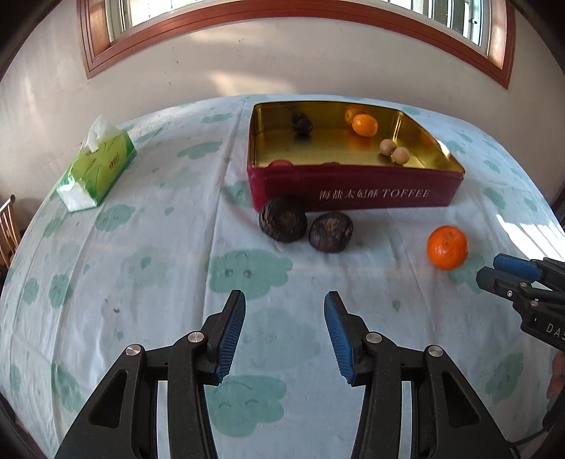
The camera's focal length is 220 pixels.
[INFO] pixel of the dark fruit: (x=302, y=125)
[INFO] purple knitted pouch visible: no
[INFO] red toffee tin (x, y): (x=353, y=192)
[INFO] distance from camera to the point at (x=361, y=270): 16.1 cm
